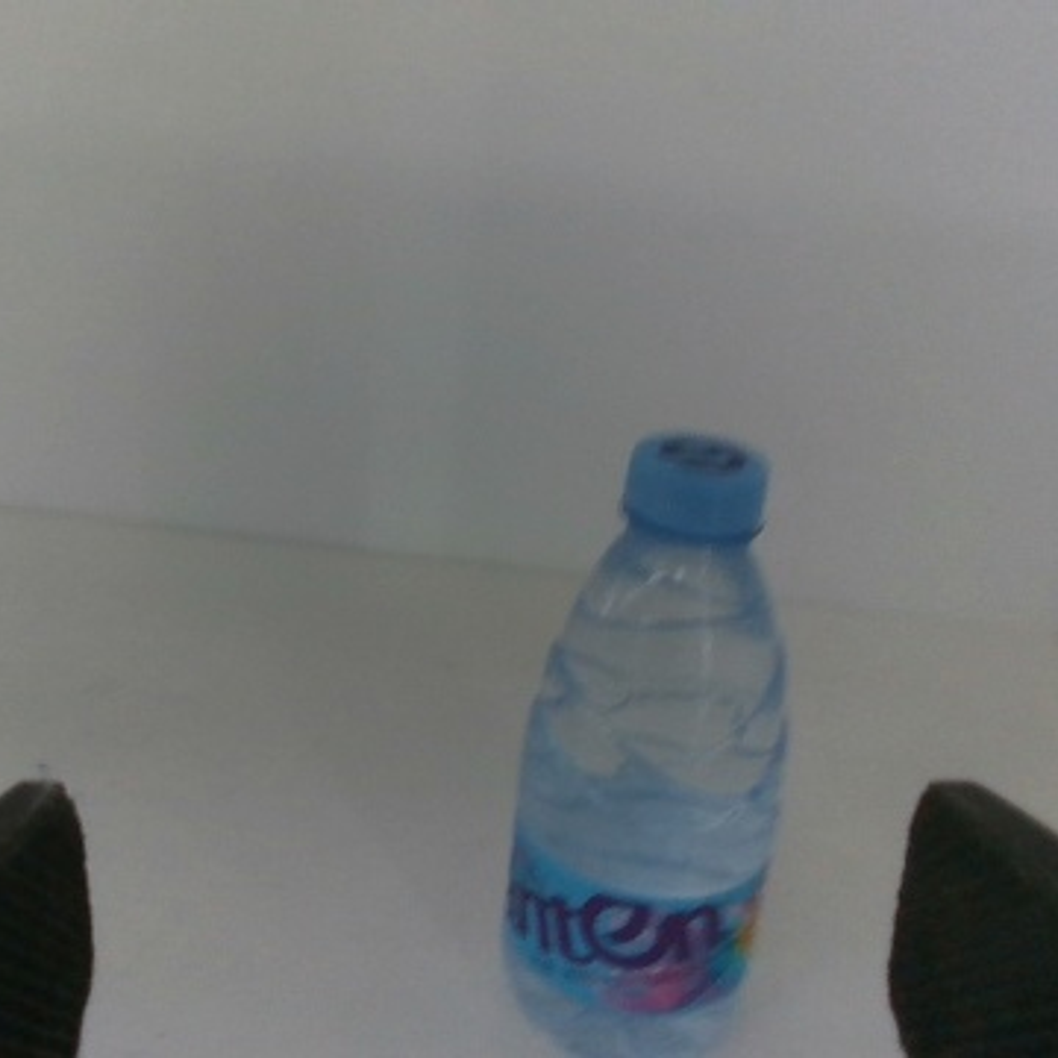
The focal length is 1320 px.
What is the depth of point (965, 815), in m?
0.106
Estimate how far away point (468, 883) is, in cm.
40.9
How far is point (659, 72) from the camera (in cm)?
51.2
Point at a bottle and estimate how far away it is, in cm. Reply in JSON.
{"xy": [659, 768], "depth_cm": 30.9}
